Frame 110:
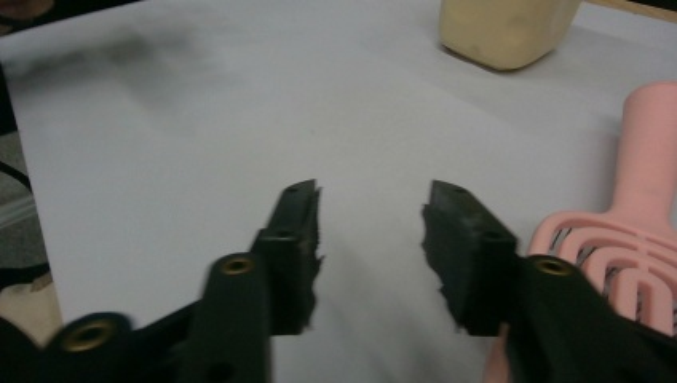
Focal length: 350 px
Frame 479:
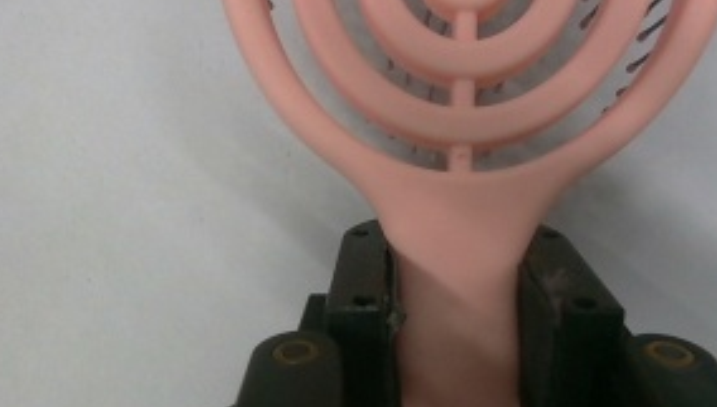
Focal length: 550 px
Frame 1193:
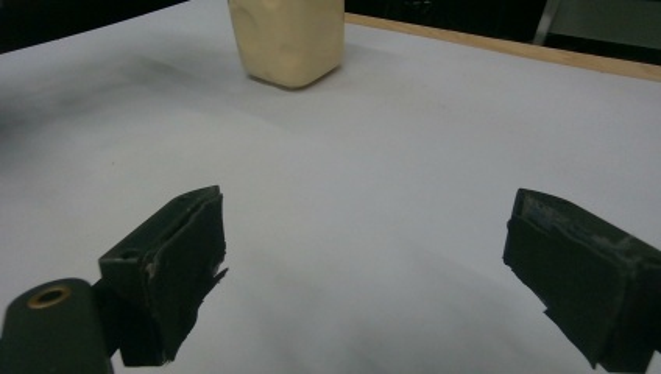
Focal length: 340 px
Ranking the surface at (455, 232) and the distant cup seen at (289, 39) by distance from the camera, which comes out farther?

the distant cup seen at (289, 39)

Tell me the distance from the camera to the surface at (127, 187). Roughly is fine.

~22 centimetres

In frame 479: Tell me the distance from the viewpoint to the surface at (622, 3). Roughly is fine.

~6 centimetres

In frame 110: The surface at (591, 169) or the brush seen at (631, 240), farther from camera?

the surface at (591, 169)

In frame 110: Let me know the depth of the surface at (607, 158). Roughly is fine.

~20 centimetres

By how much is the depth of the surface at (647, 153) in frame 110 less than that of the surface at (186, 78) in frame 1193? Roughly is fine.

18 centimetres

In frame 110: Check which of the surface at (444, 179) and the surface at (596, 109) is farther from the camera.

the surface at (596, 109)

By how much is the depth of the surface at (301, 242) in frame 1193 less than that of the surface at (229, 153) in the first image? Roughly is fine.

4 centimetres

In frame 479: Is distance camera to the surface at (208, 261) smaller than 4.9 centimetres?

no

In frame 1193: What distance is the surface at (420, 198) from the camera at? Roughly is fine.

~20 centimetres

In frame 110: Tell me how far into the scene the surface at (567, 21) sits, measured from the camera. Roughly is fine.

~26 centimetres

